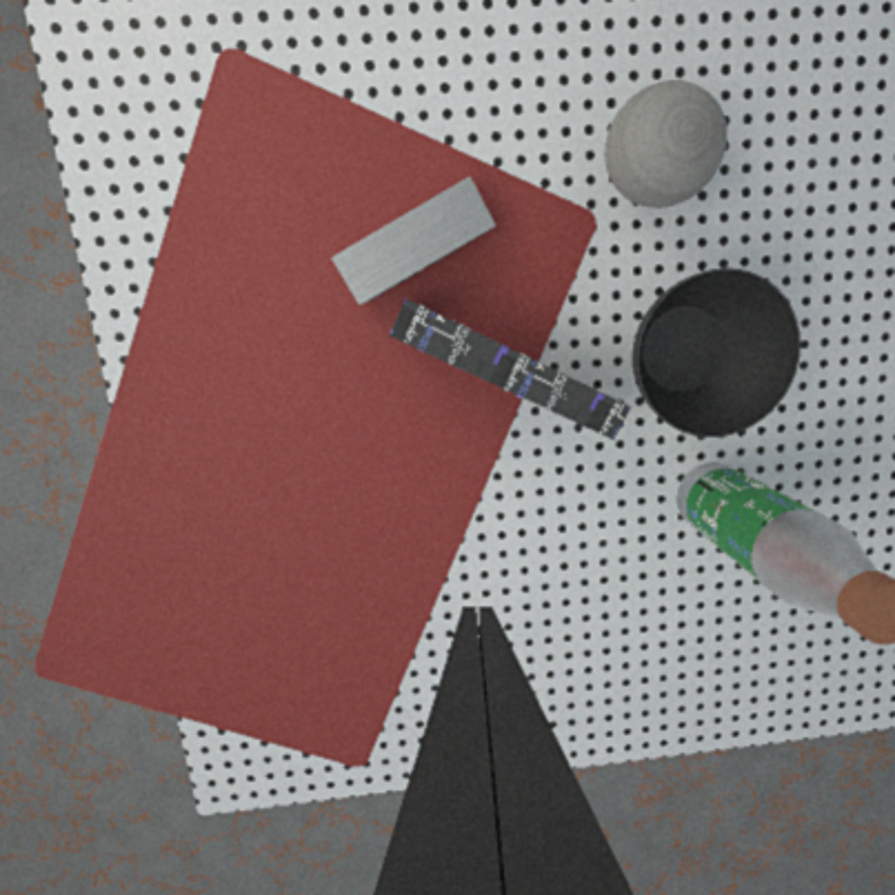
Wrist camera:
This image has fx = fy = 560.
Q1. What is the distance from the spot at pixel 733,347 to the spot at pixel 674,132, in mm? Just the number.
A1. 147

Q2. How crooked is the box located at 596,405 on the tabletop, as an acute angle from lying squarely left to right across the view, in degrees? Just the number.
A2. 25

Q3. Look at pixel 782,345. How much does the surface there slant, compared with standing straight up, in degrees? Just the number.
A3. 14

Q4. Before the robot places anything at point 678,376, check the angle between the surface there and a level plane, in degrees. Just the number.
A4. 0

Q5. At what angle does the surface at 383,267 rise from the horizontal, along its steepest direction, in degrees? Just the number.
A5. 0

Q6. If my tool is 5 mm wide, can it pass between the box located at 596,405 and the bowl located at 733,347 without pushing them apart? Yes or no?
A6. Yes

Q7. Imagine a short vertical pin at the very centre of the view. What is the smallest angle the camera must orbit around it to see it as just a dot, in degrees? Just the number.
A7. 14

